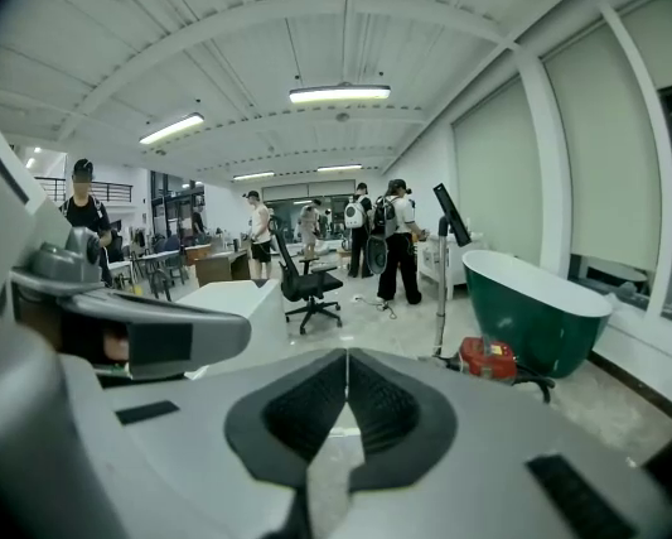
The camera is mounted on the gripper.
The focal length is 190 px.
The distance from the camera to the point at (272,150) is 3.8 meters.
Checking the point at (348,303) against the wand near (441,292), the one with less depth is the wand near (441,292).
The picture puts the vacuum near (488,359) at a depth of 0.6 meters.
The distance from the camera to the point at (185,144) is 2.6 meters.
